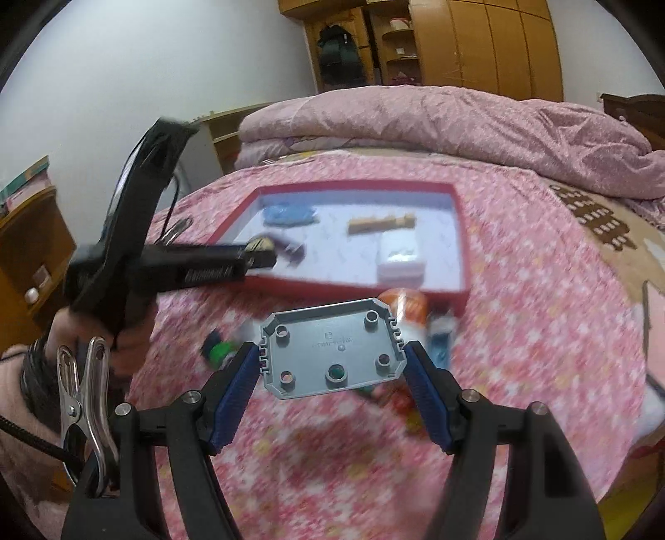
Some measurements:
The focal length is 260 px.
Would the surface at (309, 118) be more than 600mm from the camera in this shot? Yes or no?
Yes.
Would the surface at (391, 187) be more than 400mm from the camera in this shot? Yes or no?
No.
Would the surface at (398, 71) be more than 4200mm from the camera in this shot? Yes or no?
No.
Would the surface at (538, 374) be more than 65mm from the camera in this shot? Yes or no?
Yes.
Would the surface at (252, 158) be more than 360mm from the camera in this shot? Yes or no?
Yes.
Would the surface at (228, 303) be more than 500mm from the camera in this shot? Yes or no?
No.
